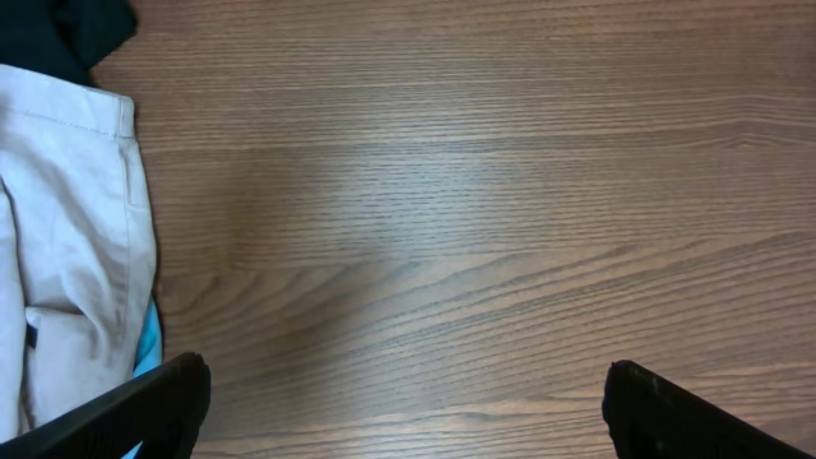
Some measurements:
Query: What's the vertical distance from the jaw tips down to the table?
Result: about 0.222 m
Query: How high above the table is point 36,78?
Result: about 0.025 m
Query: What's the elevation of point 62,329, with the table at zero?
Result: about 0.048 m
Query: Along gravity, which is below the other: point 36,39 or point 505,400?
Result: point 505,400
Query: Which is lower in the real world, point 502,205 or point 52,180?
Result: point 502,205
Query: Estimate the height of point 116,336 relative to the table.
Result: about 0.041 m
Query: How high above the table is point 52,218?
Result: about 0.031 m
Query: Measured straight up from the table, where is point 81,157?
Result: about 0.022 m
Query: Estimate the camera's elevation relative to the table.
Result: about 0.315 m
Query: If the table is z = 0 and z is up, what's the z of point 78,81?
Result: about 0.017 m
